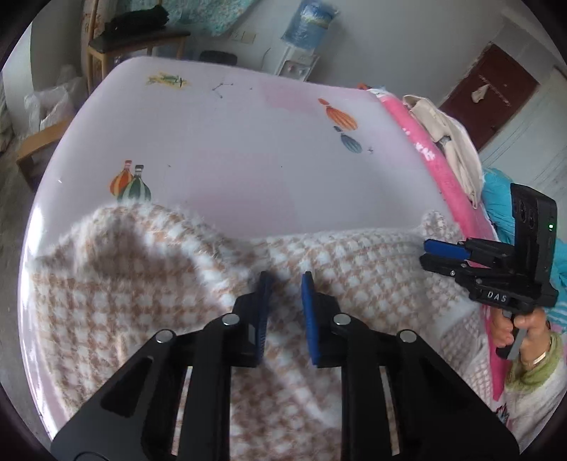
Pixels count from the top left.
Estimate the distance between the camera and pixel (439,112). Report lengths in mm. No need to be exact.
Answer: The range from the camera to pixel (439,112) is 428 millimetres.
How far does pixel (392,357) sit from pixel (279,156)? Report lengths in mm. No need to be exact.
Answer: Straight-line distance, pixel (279,156) to pixel (392,357): 212 millimetres.
depth from camera for pixel (447,223)
Report lengths in mm. No need to be exact.
Answer: Pixel (447,223) is at a depth of 253 millimetres.
So how far away from us is pixel (166,196) in this picture? Report lengths in mm. No need to be exact.
Answer: The range from the camera to pixel (166,196) is 152 millimetres.
